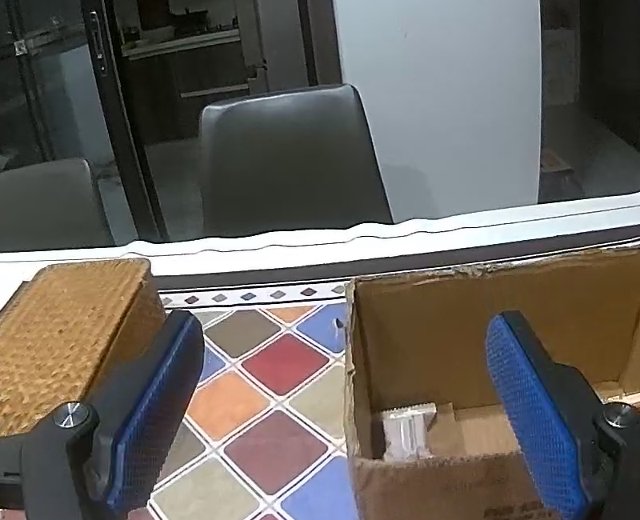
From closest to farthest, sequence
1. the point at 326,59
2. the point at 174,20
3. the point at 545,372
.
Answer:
the point at 545,372 < the point at 326,59 < the point at 174,20

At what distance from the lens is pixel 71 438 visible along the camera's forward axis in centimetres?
7.5

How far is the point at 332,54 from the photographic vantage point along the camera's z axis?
4.194 feet

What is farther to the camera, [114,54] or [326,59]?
[114,54]

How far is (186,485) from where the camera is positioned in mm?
371

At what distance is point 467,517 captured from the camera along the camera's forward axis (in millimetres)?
232

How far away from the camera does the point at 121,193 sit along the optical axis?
5.619ft

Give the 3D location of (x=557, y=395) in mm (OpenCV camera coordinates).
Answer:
(44, 27, 84)

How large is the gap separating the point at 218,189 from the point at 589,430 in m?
1.034

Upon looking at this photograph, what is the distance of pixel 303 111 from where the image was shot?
103.6cm

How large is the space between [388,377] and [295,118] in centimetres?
78.2

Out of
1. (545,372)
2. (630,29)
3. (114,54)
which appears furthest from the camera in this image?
(630,29)

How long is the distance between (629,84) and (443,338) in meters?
2.952

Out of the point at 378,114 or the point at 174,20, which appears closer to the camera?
the point at 378,114

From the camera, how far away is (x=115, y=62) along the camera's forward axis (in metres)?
1.402

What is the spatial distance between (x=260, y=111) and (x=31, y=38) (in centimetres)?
103.0

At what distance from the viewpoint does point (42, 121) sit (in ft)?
5.048

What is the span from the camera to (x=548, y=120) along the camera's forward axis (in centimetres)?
301.6

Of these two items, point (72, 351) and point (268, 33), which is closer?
point (72, 351)

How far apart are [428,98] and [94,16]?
3.549 feet

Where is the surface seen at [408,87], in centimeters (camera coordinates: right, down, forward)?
(25.0, -48.5, 131.8)

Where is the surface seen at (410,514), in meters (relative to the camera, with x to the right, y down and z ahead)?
(0.045, 0.134, 0.229)

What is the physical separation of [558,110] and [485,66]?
7.750 feet
